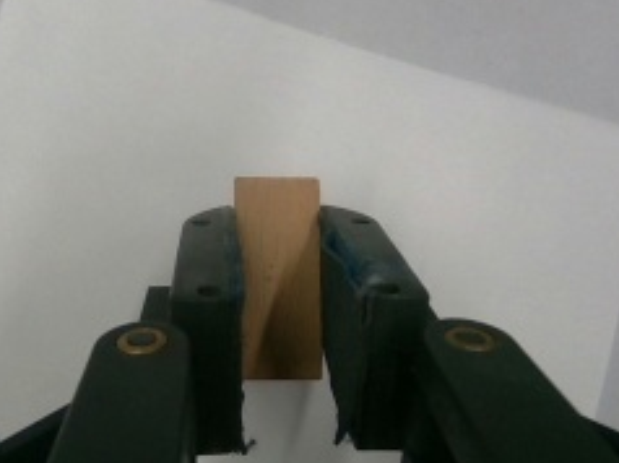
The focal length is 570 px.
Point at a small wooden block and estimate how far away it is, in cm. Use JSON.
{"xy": [276, 277], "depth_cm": 10.2}
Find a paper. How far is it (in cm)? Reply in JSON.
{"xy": [500, 204], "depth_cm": 12.1}
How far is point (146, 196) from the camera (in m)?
0.123
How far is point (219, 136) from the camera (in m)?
0.124
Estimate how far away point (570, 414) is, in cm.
6.3
